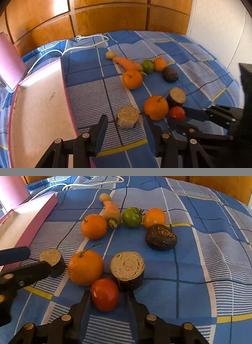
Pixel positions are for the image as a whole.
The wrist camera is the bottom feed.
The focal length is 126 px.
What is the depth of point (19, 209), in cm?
31.5
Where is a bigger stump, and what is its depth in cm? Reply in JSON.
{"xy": [128, 270], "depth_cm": 11.3}
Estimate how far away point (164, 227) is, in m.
0.154
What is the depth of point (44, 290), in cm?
13.7
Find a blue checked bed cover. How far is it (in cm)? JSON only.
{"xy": [202, 244], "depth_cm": 14.8}
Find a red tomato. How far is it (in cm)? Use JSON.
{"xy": [104, 294], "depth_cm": 10.3}
